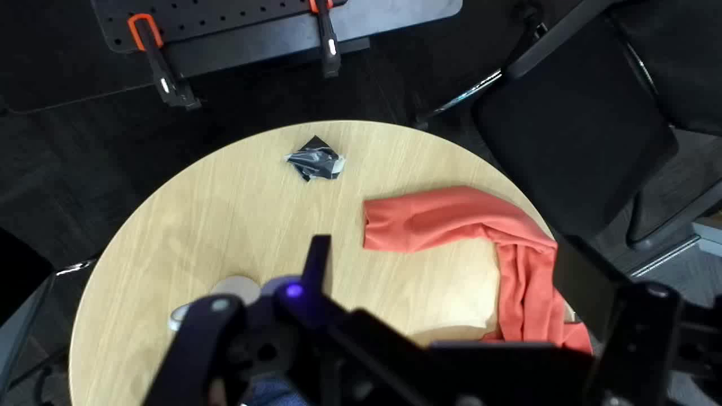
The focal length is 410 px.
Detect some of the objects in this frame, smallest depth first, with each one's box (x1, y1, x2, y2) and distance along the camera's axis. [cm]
1. black orange clamp: [127, 14, 201, 110]; 55.0 cm
2. black plastic wrapper: [285, 136, 345, 182]; 66.0 cm
3. black chair: [0, 229, 96, 406]; 76.7 cm
4. red cloth sleeve: [364, 187, 592, 354]; 77.7 cm
5. black chair: [465, 0, 722, 249]; 106.4 cm

